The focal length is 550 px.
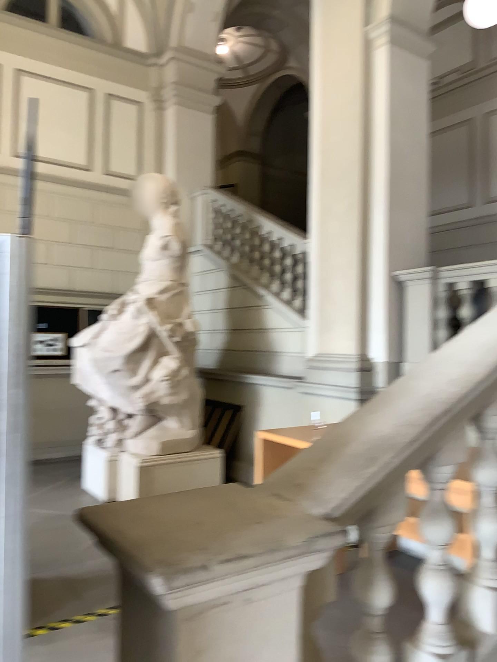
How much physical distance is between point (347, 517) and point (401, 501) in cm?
20

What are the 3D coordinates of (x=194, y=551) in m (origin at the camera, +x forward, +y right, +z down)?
(1.01, -0.10, 0.42)

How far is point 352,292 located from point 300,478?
371 cm

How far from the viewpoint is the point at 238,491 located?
1389mm

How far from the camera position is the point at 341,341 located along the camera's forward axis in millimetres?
4945

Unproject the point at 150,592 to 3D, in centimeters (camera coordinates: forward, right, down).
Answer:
(97, -17, 47)

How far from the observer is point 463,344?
1.84 metres

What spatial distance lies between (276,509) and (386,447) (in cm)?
35

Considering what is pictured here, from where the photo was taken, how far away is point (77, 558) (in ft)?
13.1

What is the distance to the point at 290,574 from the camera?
1127 millimetres

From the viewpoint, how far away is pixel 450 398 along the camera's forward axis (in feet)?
4.99

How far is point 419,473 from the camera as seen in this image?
1.56 metres

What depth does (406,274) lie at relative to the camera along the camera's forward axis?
4820 millimetres

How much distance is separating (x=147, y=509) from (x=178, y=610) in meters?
0.27

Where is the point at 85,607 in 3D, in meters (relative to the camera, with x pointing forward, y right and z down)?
(3.42, -1.00, 1.76)

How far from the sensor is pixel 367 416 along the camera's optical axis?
160 cm
